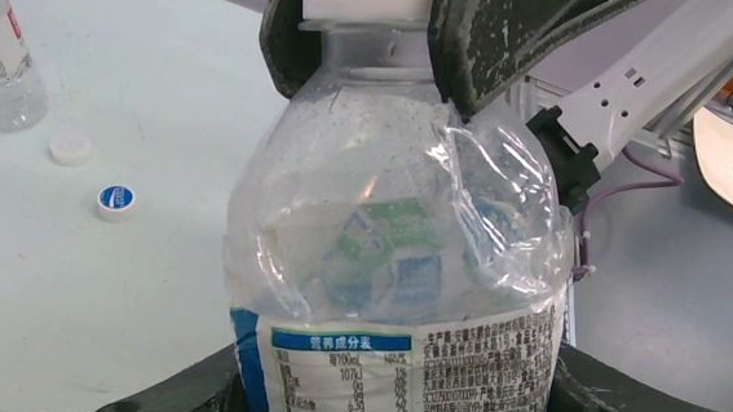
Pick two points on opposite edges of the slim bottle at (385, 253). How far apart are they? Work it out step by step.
Real size ≈ 6.1 cm
Edges: (225, 253), (572, 253)
Apparent size = 572 - 225 = 347 px
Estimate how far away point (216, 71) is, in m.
0.565
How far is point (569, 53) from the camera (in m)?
0.709
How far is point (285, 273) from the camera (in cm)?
8.2
